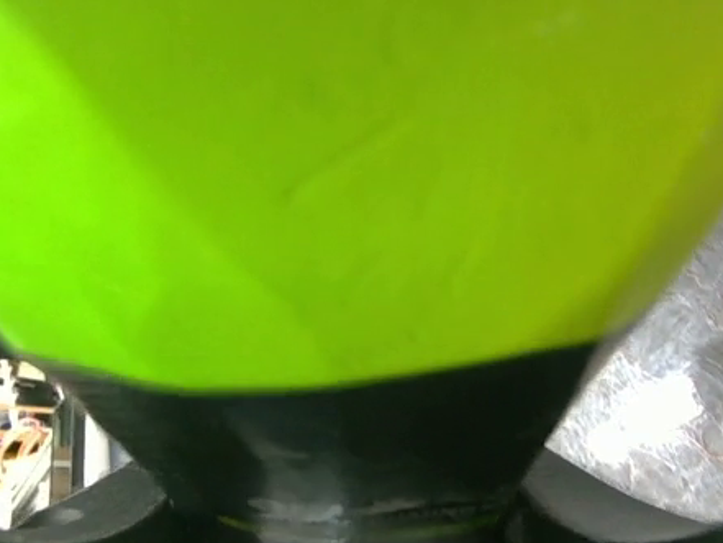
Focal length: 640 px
Operator: Of the spot at (x=717, y=502) and the spot at (x=417, y=110), which has the smaller depth? Format: JSON
Robot: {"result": "spot at (x=417, y=110)"}
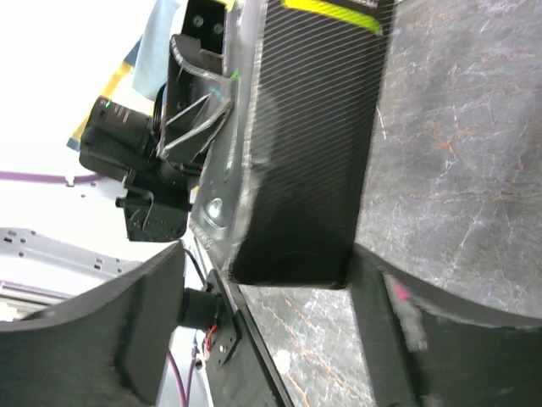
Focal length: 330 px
Operator: Of the spot at (x=58, y=310) and the spot at (x=266, y=259), which has the smaller depth? Format: JSON
Robot: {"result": "spot at (x=58, y=310)"}
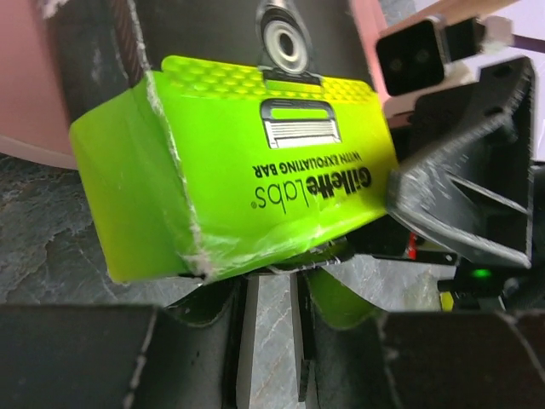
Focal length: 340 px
Operator: Of the spot at (x=278, y=152) and the spot at (x=502, y=375), which has the smaller depth? Format: JSON
Robot: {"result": "spot at (x=502, y=375)"}
